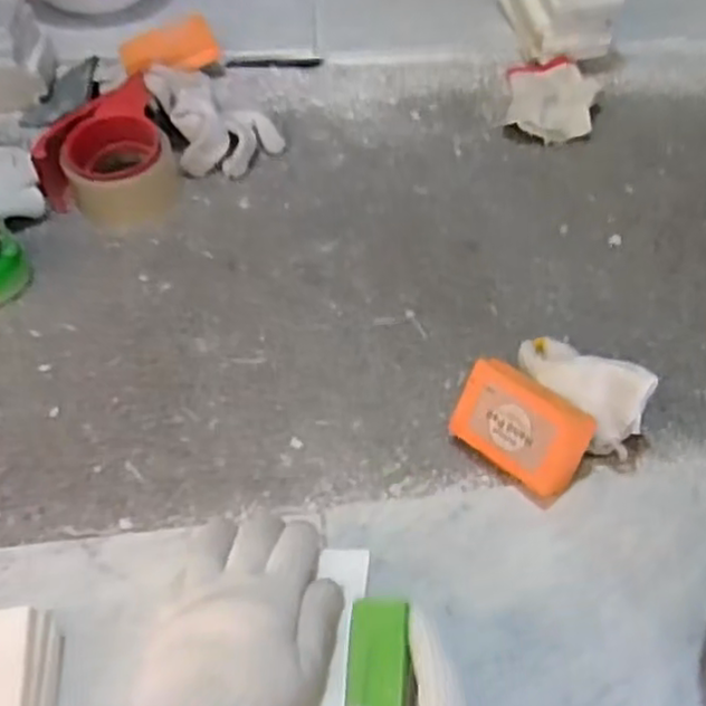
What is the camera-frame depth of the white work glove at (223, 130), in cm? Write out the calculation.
Opposite edges: (146, 74), (284, 151)
True size across the line of sight ≈ 14.9 cm
Size in the image = sqrt((284 - 146)^2 + (151 - 74)^2) = 158 px
Focal length ≈ 770 px
Depth = focal length * true size / size in the image = 770 * 14.9 / 158 = 72.6 cm
